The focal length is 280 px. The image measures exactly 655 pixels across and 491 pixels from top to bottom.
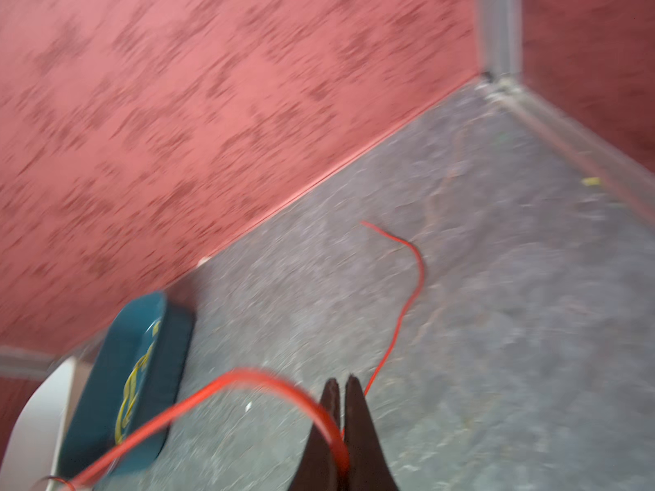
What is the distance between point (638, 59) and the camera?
0.230m

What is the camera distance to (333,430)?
7.1 cm

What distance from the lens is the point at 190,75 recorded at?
350 millimetres

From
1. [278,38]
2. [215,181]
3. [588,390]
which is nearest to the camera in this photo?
[588,390]

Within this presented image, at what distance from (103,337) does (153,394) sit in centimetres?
37.5

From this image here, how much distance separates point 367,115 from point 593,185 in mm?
300

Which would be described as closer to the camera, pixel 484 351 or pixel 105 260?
pixel 484 351

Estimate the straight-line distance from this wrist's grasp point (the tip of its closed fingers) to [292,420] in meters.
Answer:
0.270

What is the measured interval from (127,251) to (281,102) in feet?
1.322

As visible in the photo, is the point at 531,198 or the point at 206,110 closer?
the point at 531,198

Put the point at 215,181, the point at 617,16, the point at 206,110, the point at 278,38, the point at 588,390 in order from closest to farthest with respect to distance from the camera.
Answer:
the point at 588,390, the point at 617,16, the point at 278,38, the point at 206,110, the point at 215,181

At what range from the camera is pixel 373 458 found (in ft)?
0.206

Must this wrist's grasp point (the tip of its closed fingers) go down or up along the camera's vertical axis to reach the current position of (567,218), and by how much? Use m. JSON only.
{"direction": "up", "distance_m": 0.073}

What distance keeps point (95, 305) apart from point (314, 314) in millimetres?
579

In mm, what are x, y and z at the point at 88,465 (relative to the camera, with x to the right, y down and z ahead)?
(-355, 306, 434)

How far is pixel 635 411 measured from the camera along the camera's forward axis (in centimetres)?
18.8

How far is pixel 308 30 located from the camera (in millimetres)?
339

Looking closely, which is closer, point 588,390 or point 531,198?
point 588,390

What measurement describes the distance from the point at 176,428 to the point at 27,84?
44.7 cm

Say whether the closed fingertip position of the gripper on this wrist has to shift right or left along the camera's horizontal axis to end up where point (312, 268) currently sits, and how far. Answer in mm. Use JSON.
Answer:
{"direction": "left", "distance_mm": 24}

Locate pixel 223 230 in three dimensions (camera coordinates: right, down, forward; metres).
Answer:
(-0.204, -0.029, 0.556)

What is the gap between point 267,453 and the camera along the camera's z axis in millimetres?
323

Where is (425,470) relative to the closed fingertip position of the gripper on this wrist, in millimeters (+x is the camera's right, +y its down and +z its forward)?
(82, 133, 143)

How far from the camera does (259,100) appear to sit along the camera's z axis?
1.273 ft

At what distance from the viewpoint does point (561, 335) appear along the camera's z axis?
0.226m

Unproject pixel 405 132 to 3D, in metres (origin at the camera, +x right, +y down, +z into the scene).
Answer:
(0.124, -0.167, 0.426)

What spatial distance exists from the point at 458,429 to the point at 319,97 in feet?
1.336
